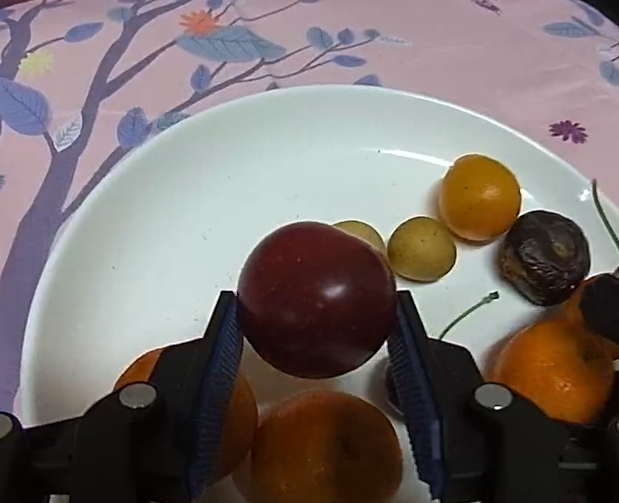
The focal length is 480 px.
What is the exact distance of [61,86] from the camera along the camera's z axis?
0.775 feet

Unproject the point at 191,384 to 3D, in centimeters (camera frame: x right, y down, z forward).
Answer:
(-2.2, 2.6, 8.7)

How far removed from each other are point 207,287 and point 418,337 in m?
0.101

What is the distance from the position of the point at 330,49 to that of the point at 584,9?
0.301 meters

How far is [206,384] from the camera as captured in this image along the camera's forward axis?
0.289ft

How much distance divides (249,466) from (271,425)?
14 millimetres

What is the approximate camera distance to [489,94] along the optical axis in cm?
28.9

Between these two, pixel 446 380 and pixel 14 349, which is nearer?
pixel 446 380

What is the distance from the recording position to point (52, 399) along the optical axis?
0.126m

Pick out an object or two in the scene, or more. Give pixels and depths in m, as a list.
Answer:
- plate [195, 173]: 0.192 m
- plum [317, 299]: 0.101 m

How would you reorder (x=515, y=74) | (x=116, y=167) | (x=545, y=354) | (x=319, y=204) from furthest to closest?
(x=515, y=74), (x=319, y=204), (x=116, y=167), (x=545, y=354)

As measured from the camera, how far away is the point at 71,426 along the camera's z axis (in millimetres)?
78

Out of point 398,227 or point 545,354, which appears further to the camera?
point 398,227

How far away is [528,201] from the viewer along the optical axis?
217 mm

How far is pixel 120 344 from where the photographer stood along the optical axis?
15.6 centimetres

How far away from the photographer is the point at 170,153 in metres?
0.185

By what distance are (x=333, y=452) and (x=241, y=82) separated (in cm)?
20.8

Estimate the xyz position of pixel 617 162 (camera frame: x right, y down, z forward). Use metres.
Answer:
(0.200, -0.051, 0.264)
